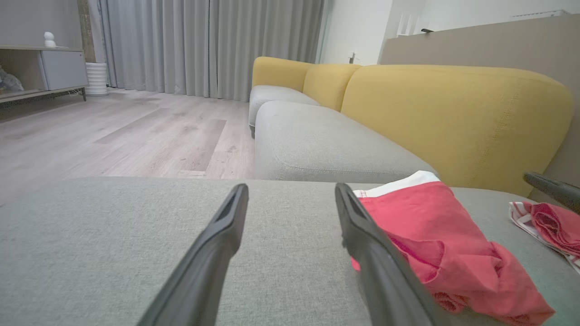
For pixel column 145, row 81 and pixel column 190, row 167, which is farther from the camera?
Of pixel column 145, row 81 and pixel column 190, row 167, the one with the larger depth is pixel column 145, row 81.
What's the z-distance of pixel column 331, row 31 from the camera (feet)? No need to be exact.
From where the picture was taken, pixel column 331, row 31 is about 9 feet away.
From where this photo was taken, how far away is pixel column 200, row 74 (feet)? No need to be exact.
The z-distance from the camera to pixel column 200, row 74 is 11 feet.
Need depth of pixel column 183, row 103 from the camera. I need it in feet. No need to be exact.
Seen from the camera, pixel column 183, row 103 lies at a depth of 9 feet.
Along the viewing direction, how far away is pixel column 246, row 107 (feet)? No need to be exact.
The range from the camera to pixel column 246, row 107 is 10 feet.
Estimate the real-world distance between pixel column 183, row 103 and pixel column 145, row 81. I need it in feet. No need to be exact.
The distance from pixel column 183, row 103 to pixel column 145, row 81 is 3 feet.
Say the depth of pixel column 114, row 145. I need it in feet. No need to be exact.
Pixel column 114, row 145 has a depth from the camera of 4 feet.
